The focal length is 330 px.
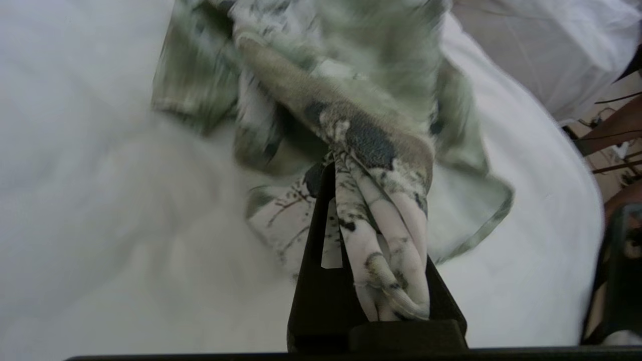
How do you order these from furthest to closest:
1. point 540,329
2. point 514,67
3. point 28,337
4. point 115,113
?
point 514,67, point 540,329, point 115,113, point 28,337

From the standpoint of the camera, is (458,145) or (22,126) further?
(458,145)

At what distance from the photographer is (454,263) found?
0.971ft

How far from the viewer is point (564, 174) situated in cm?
40.0

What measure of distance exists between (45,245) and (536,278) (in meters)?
0.41

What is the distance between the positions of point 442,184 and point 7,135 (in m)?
0.33

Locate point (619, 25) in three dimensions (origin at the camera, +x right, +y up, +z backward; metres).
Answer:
(0.715, 0.382, -0.771)

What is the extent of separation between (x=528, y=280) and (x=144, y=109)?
0.38 metres

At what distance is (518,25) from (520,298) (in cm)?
76.6

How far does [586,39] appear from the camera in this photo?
0.75 meters

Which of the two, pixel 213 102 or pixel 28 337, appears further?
pixel 213 102

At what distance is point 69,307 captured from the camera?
180 millimetres

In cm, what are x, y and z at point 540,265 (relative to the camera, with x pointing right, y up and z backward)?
(23.0, -8.4, -33.8)

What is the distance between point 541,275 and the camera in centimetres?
33.4

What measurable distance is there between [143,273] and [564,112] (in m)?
1.06

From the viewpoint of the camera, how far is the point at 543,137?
41.1cm

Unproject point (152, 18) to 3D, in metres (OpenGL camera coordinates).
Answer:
(-0.138, 0.137, -0.263)

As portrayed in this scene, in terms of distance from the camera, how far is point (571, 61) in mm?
780

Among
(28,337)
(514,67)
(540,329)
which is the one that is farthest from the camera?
(514,67)

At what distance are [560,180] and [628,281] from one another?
128 millimetres

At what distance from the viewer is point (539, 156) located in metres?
0.39

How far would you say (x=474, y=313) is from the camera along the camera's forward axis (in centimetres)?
28.3
